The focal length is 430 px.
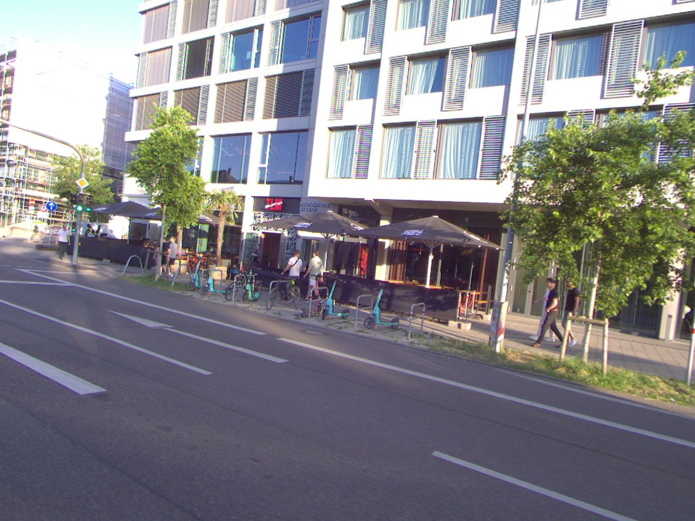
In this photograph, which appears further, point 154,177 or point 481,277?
point 481,277

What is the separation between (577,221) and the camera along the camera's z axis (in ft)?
28.5

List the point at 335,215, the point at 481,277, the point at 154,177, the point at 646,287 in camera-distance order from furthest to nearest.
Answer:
the point at 481,277 > the point at 335,215 > the point at 154,177 > the point at 646,287

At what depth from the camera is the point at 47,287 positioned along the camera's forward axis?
461 inches

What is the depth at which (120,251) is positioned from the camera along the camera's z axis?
22.5 metres

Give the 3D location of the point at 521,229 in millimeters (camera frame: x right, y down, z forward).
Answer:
(3817, -646, 9393)

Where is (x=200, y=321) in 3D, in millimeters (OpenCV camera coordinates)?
(-3305, 1329, 9592)

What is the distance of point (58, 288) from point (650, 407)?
13.9 meters

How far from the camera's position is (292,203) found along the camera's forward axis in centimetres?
2431

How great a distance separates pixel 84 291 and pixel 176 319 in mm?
4457

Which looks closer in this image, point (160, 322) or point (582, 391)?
point (582, 391)

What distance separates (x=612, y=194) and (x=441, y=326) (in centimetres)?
612

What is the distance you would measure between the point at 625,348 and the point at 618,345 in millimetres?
349

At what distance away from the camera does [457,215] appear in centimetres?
1948

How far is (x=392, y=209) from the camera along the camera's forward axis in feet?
69.0

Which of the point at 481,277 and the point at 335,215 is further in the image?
the point at 481,277

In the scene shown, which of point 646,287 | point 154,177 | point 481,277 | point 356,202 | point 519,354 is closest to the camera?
point 646,287

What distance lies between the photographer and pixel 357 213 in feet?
72.7

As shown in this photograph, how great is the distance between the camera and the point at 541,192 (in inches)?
348

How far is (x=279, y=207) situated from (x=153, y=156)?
9427 mm

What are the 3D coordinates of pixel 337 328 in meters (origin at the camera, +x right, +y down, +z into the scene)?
(-0.26, 1.74, 11.23)

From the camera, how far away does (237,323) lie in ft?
33.4

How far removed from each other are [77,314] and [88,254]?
18.3m
